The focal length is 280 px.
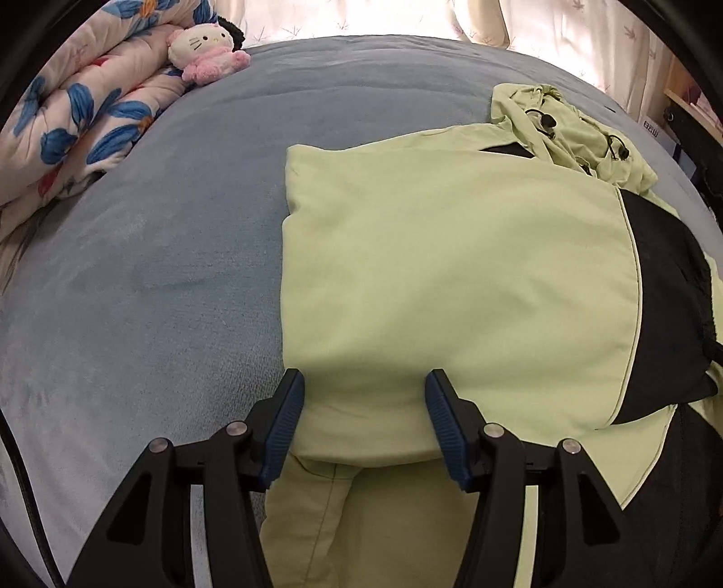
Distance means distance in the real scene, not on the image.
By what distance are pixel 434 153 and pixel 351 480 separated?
0.563ft

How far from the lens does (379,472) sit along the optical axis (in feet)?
0.321

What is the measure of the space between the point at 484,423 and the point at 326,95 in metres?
0.338

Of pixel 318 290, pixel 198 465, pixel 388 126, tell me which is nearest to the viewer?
pixel 198 465

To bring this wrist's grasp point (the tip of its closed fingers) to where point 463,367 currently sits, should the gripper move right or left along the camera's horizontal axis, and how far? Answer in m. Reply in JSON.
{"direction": "right", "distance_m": 0.039}

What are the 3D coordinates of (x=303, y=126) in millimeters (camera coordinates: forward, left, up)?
(212, 52, 164)

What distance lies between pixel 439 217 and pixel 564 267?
0.068 metres

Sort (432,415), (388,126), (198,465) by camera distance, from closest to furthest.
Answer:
(198,465) < (432,415) < (388,126)

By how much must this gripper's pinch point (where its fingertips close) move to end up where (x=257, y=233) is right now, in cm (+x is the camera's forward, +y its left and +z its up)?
(2.1, 6.0, 7.7)

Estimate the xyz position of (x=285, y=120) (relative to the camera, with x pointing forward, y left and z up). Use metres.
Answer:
(0.223, 0.074, 0.183)

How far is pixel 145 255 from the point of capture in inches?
5.88

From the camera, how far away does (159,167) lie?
8.44 inches

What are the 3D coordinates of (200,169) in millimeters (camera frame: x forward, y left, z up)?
(194, 142, 120)

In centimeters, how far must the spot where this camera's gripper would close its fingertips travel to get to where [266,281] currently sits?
6.9

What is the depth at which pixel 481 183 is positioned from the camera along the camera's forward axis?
125 millimetres

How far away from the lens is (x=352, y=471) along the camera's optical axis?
9.6 centimetres

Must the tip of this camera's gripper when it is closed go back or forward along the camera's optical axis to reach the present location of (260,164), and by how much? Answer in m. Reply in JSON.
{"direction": "forward", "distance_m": 0.053}

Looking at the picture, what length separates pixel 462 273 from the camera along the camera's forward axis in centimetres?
10.4

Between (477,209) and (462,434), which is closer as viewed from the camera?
(462,434)

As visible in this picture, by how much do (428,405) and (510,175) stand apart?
131mm

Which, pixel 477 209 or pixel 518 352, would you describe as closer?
pixel 518 352

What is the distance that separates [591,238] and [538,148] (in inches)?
4.56

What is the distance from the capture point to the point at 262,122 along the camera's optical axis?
227mm

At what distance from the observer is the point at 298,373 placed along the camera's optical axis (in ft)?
0.306

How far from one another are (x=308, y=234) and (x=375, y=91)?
0.830 ft

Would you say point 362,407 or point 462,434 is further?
point 362,407

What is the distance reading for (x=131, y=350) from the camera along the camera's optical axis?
0.124 meters
